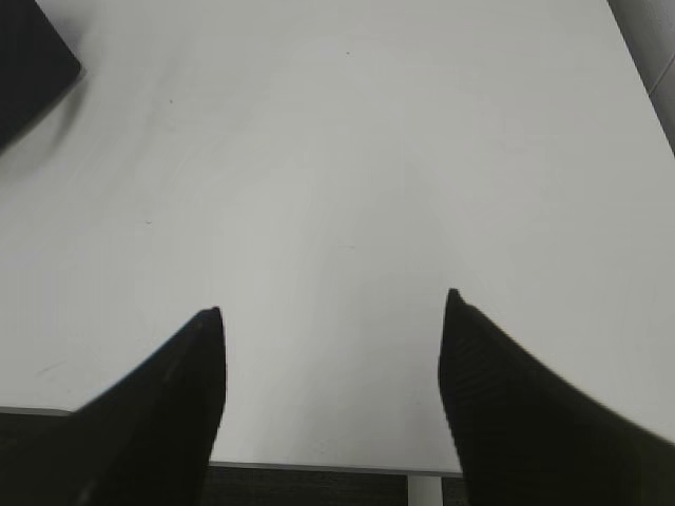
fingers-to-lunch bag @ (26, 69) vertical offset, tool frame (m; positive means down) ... -0.02
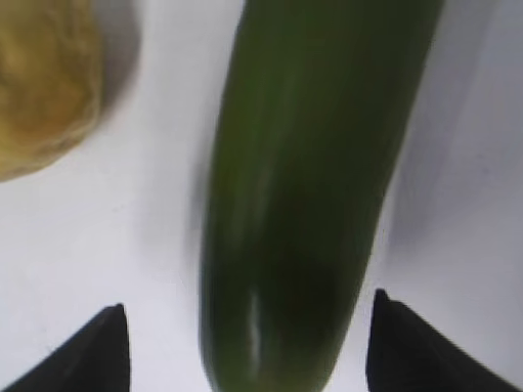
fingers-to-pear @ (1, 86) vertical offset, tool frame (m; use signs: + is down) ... -0.06
